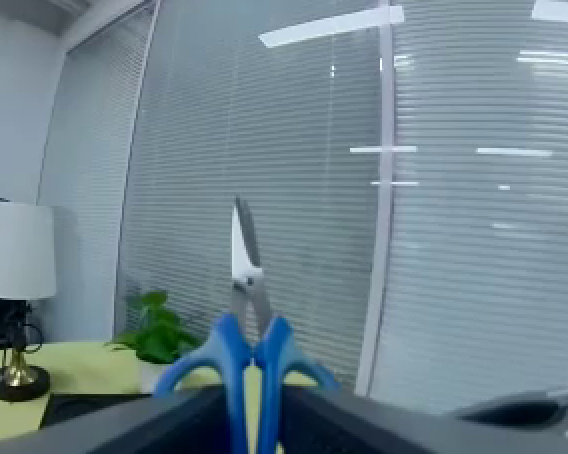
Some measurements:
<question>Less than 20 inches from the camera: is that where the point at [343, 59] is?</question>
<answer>No</answer>
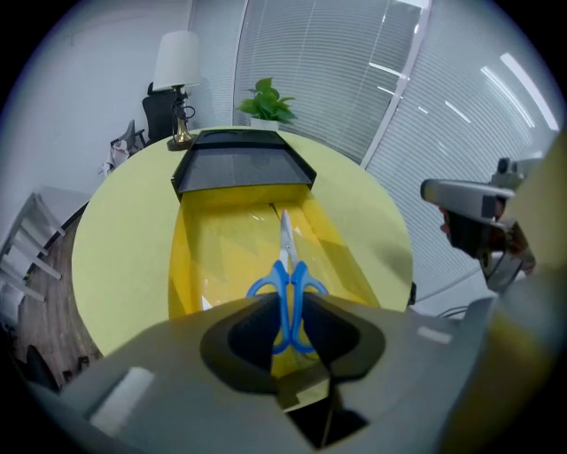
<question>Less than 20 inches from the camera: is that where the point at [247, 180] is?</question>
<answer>Yes</answer>
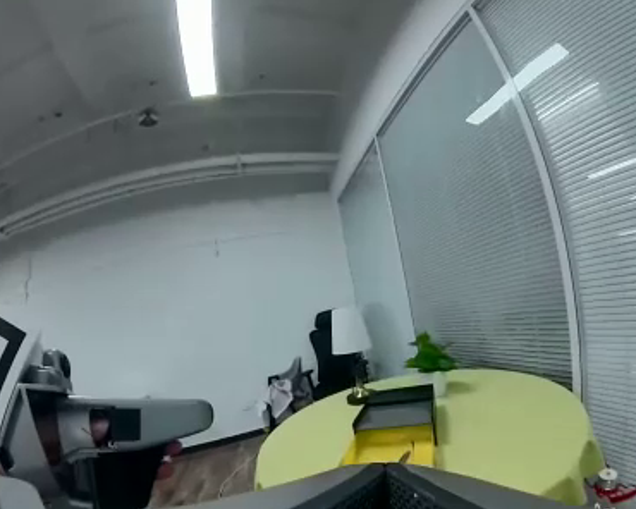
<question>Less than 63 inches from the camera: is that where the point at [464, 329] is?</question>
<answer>Yes</answer>
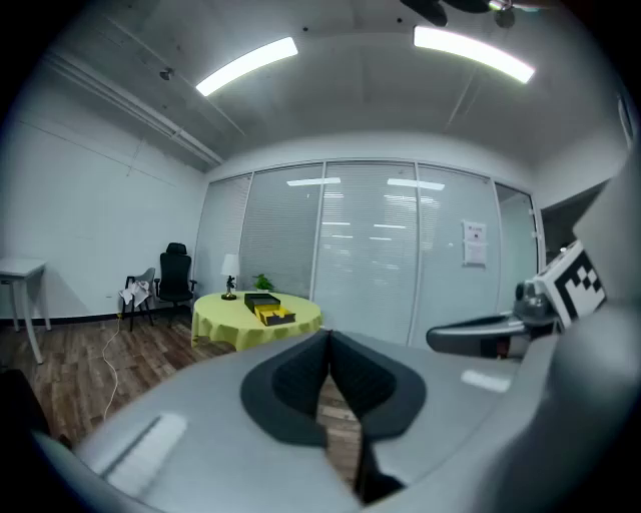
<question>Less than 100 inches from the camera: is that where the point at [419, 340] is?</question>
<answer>Yes</answer>
